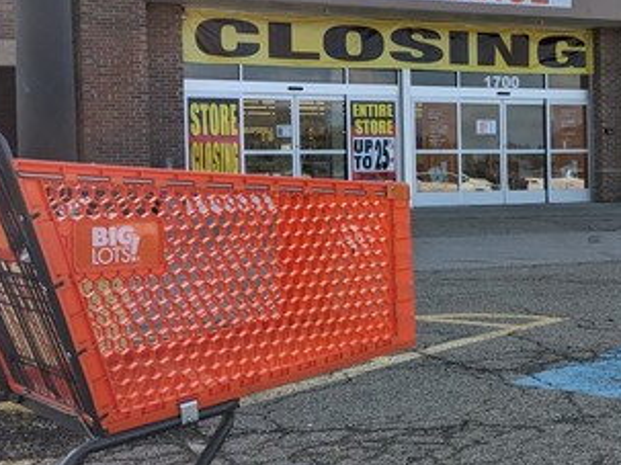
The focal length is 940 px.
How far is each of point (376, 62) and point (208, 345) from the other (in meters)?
16.5

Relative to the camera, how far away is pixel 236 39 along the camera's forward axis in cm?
1825

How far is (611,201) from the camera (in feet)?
67.4

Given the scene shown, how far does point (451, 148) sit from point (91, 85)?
25.0 ft

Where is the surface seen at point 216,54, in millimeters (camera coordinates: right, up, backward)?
(-1789, 3414, -18148)

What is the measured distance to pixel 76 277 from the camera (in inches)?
112

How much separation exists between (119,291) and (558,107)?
18.9 m

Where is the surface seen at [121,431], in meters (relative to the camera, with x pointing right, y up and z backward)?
(-0.56, -0.59, -2.95)

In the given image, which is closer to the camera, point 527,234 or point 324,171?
point 527,234

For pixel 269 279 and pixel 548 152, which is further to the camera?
pixel 548 152

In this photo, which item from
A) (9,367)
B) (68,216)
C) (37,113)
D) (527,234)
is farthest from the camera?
(527,234)

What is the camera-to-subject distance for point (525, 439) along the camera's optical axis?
4.63 m

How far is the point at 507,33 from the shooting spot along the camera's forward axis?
20060 mm

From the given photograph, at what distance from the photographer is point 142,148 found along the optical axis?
56.0ft

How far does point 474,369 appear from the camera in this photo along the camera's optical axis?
6051 mm

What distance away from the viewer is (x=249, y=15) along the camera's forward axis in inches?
718

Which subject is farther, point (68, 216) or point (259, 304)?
point (259, 304)

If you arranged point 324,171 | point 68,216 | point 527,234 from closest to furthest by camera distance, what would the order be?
1. point 68,216
2. point 527,234
3. point 324,171

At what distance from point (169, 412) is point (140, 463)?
5.64 feet

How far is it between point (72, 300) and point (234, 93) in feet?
52.1

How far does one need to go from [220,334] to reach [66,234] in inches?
26.9

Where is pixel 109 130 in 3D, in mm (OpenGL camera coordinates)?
(-3472, 1798, -16815)

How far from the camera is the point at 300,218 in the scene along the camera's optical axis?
347 cm
